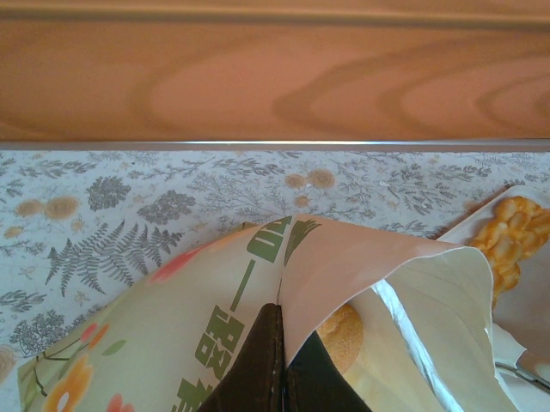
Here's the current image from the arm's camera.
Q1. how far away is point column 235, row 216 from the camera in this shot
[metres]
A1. 0.446

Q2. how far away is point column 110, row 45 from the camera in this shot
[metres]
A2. 0.436

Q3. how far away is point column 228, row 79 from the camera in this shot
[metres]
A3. 0.486

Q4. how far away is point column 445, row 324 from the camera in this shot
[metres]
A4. 0.116

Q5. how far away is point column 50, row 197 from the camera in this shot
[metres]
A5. 0.447

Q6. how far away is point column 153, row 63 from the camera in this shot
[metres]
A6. 0.459

